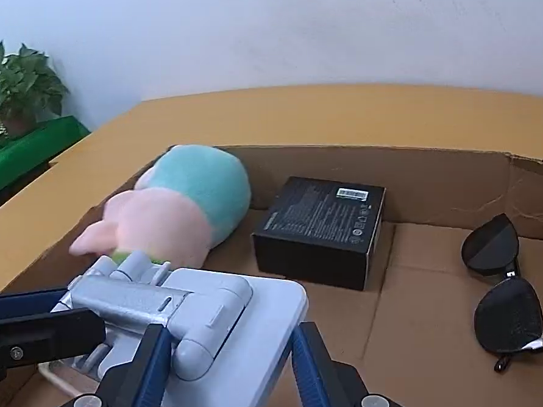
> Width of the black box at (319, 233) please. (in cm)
approx. 9.9 cm
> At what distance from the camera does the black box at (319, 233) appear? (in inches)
approx. 12.0 in
